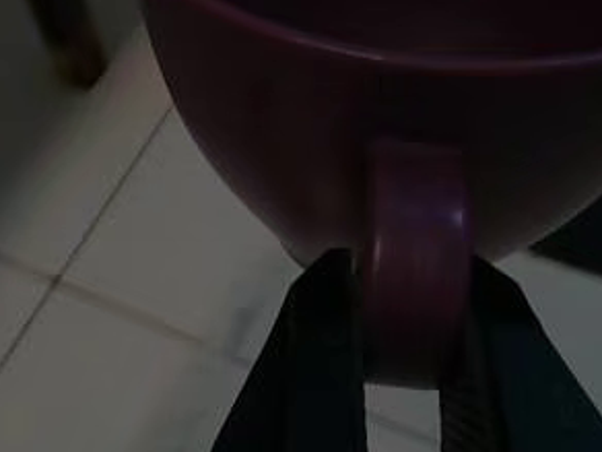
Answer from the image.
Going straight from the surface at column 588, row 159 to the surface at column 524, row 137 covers 1.4 cm.
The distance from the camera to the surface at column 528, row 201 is 10.9 cm.
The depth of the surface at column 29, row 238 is 79.9 cm.
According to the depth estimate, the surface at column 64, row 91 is 88.6 cm from the camera.
